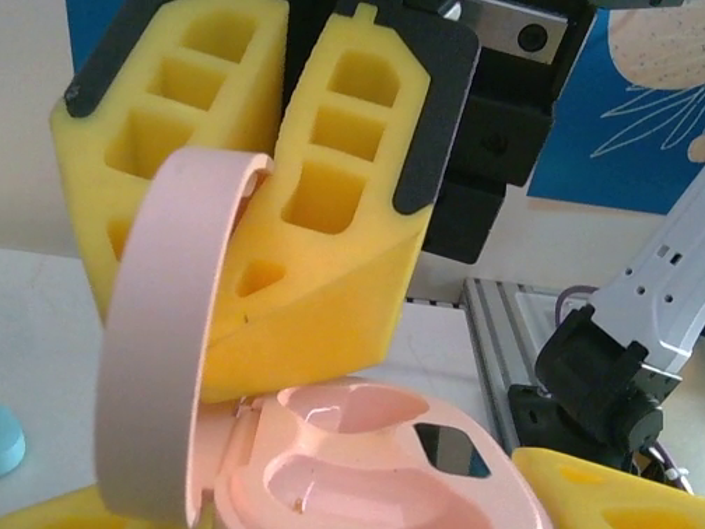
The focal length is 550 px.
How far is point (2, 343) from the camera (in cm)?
51.1
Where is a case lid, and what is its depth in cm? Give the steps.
Pixel: (151, 476)
Edges: (148, 518), (202, 148)
Apparent span = √((202 - 148)² + (518 - 148)²) = 374 px
Physical span ≈ 4.2 cm
Distance from the camera = focal length × physical span / apparent span = 550 × 4.2 / 374 = 6.2 cm
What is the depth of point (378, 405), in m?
0.090
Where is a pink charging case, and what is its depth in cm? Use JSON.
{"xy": [360, 491], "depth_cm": 6.9}
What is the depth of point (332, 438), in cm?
7.6
